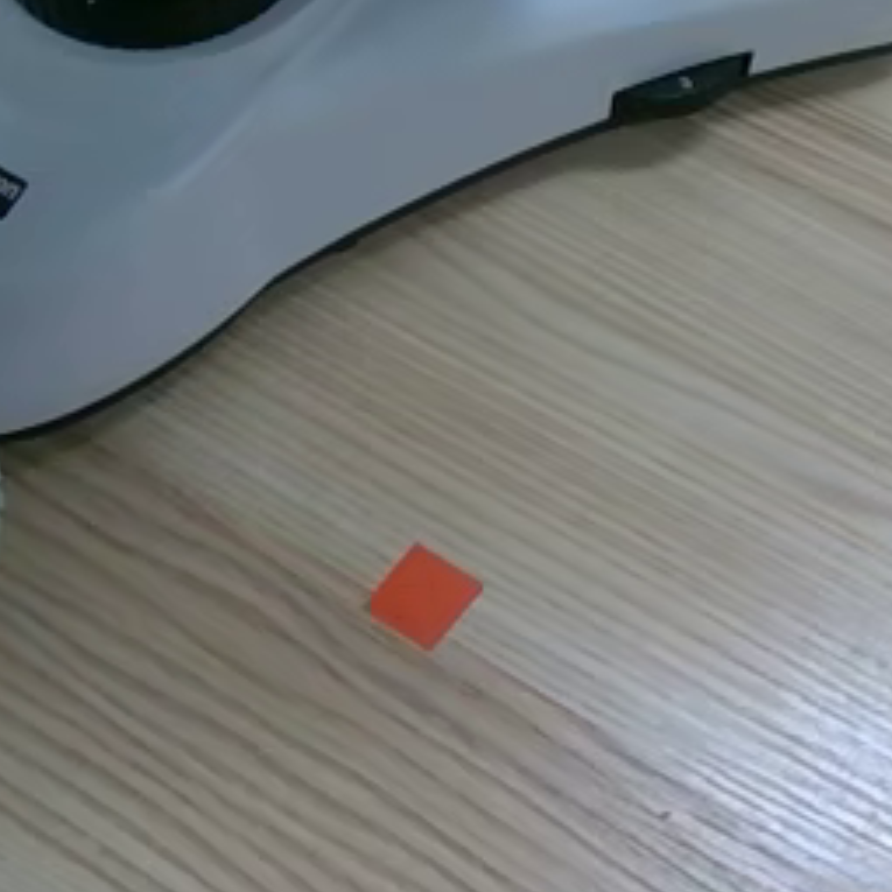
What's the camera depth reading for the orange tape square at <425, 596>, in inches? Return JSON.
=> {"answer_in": 12.0}
